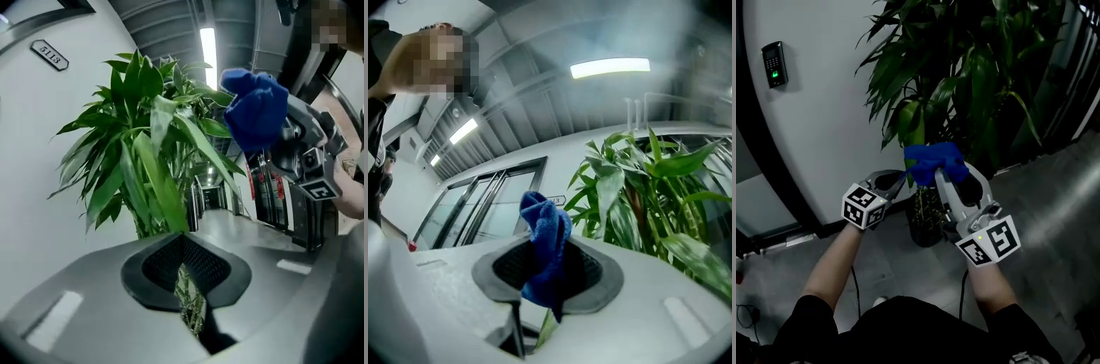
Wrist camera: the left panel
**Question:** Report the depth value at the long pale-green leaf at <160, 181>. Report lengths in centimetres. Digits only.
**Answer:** 15.1

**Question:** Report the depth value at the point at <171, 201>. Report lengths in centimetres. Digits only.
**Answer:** 15.4

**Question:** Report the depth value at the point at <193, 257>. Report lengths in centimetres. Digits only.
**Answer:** 8.8

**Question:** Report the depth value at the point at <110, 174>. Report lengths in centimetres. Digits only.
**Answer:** 17.9

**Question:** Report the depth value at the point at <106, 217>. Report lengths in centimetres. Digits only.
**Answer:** 40.4

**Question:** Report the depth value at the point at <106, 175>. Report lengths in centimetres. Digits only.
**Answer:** 17.9

